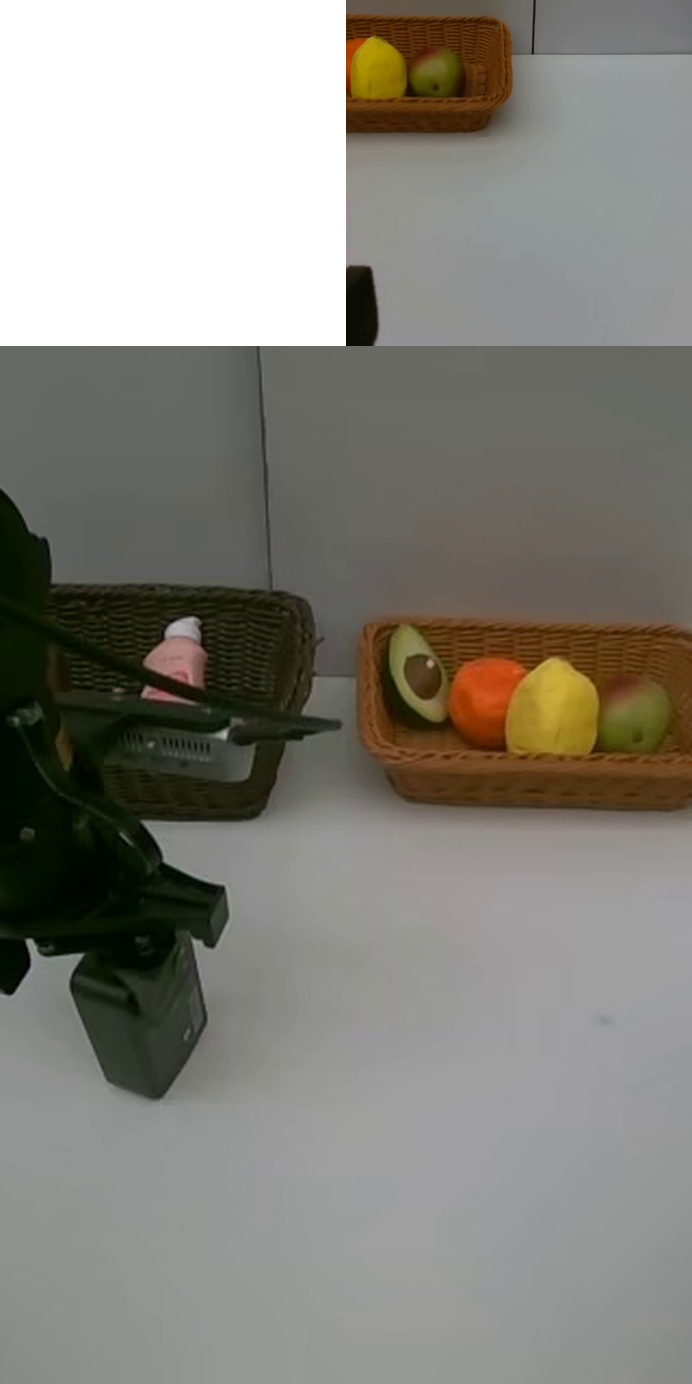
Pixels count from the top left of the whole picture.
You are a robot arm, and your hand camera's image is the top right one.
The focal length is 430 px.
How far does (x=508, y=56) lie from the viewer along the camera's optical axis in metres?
0.560

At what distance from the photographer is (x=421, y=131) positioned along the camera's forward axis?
1.814ft

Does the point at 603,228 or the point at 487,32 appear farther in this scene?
the point at 487,32

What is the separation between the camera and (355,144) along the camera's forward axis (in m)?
0.540

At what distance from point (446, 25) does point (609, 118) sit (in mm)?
267

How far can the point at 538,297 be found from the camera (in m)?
0.402

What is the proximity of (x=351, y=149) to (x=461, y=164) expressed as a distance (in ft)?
0.444

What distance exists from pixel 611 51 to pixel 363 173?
41.7cm

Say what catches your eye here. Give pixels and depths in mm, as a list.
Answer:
- tan basket (495, 79): 574 mm

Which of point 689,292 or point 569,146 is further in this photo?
point 569,146

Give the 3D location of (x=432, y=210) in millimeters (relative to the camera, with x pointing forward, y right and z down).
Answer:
(471, -93, 40)

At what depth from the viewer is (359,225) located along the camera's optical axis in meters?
0.457

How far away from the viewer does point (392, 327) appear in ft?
1.258

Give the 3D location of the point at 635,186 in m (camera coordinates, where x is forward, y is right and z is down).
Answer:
(0.497, 0.134, 0.015)

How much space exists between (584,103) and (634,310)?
0.305 metres

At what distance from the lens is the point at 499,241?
0.443 m

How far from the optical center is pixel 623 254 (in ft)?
1.422

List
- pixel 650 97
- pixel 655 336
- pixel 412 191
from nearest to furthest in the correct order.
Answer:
pixel 655 336, pixel 412 191, pixel 650 97
